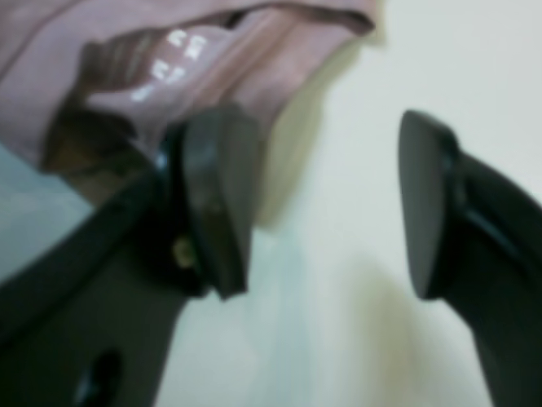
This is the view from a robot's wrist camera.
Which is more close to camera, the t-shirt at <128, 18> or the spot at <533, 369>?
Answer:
the spot at <533, 369>
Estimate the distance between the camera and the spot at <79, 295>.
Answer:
around 67 mm
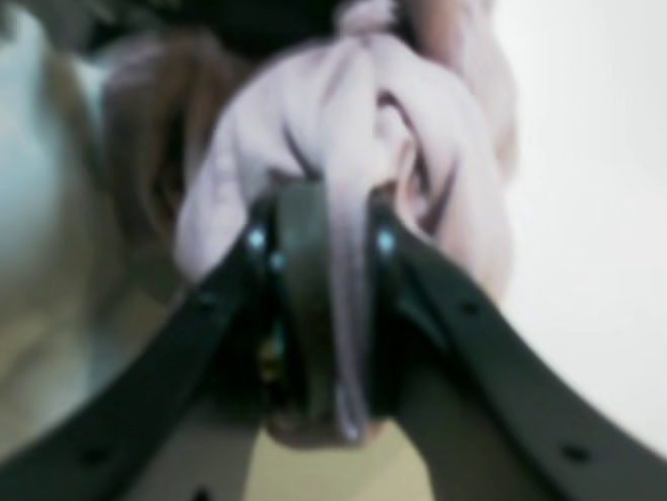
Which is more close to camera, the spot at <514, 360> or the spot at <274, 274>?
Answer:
the spot at <514, 360>
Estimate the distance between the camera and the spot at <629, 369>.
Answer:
around 200 mm
